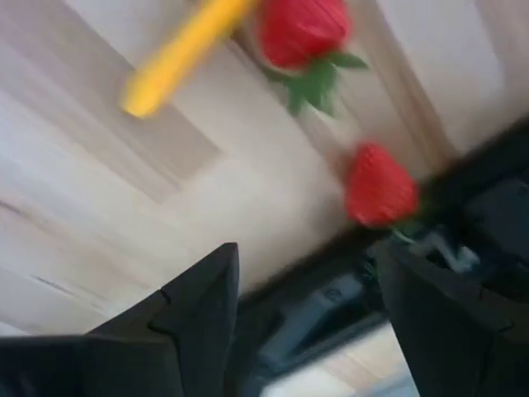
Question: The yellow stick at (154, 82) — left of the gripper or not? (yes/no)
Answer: Yes

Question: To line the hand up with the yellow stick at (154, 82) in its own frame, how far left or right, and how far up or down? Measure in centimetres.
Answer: 5.9 centimetres to the left / 4.9 centimetres up

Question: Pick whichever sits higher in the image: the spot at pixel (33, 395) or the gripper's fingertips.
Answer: The gripper's fingertips

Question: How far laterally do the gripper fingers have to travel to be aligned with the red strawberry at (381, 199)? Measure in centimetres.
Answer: 3.3 centimetres to the right

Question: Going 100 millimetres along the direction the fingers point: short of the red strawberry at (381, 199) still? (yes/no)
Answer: No

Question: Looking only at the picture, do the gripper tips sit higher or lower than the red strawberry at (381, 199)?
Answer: Lower

